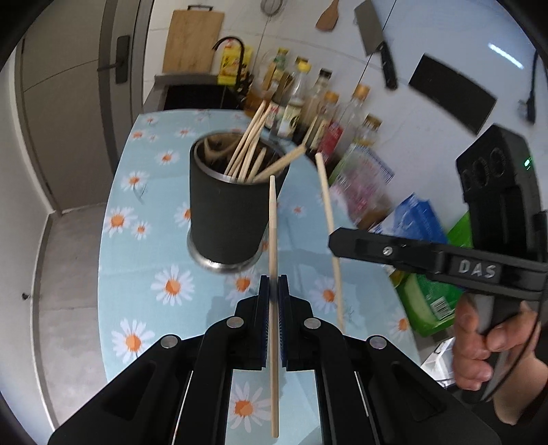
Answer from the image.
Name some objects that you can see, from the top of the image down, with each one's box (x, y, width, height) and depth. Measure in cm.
yellow package: [217, 40, 36, 46]; 85.3 cm
glass bottle: [272, 47, 17, 35]; 59.0 cm
glass bottle: [270, 62, 41, 77]; 51.3 cm
glass bottle: [293, 69, 39, 76]; 49.5 cm
glass bottle: [265, 73, 26, 56]; 54.9 cm
glass bottle: [318, 84, 52, 92]; 41.8 cm
glass bottle: [303, 91, 36, 66]; 52.2 cm
glass bottle: [329, 114, 53, 71]; 37.8 cm
black cylindrical utensil holder: [188, 133, 101, 140]; 21.5 cm
green plastic package: [397, 213, 75, 123]; 28.1 cm

